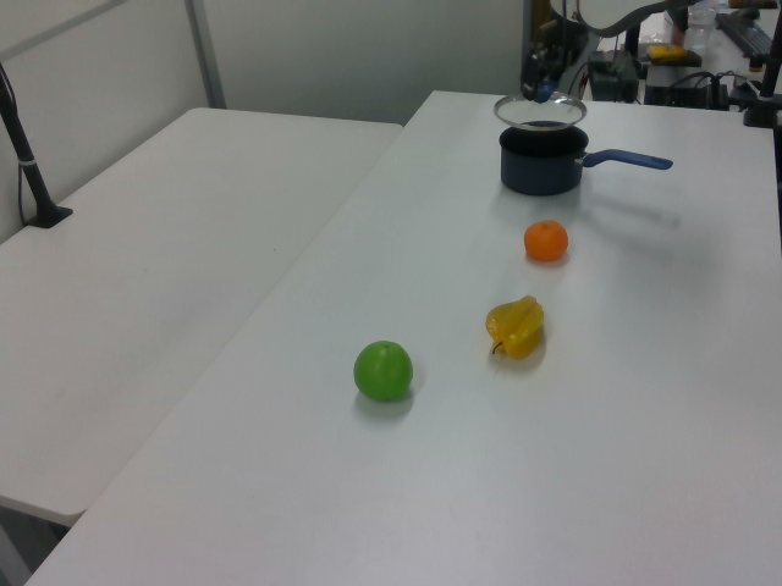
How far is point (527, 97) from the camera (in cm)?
134.8
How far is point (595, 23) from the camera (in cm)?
107.3
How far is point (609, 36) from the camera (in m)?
1.087
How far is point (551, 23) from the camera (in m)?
1.239
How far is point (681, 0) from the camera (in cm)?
99.2
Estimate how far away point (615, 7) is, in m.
1.043
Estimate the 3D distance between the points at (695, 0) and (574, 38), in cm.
27.5
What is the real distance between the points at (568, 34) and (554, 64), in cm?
6.8
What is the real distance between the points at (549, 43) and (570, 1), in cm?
8.8
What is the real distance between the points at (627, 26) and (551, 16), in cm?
20.7
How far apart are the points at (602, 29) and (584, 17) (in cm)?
3.2
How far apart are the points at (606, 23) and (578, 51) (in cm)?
27.7
